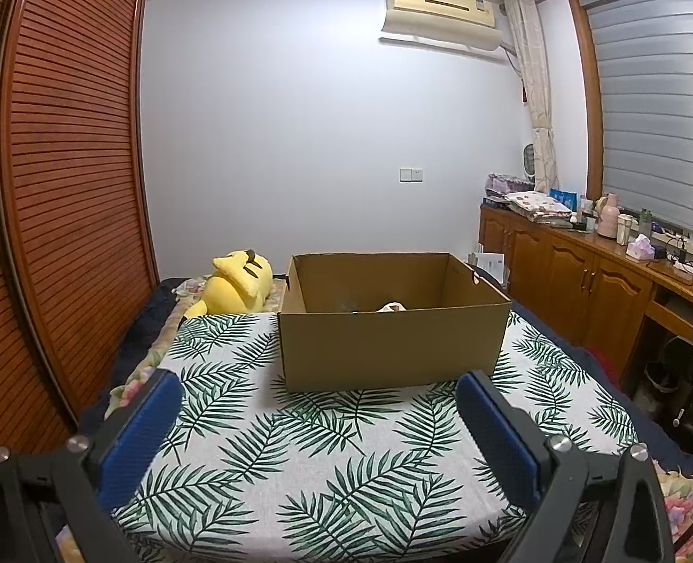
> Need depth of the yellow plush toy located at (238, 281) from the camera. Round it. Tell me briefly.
Approximately 107 cm.
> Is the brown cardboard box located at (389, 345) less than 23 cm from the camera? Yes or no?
no
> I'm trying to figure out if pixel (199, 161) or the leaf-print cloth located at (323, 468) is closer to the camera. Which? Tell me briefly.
Pretty sure it's the leaf-print cloth located at (323, 468).
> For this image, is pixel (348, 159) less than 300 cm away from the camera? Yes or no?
yes
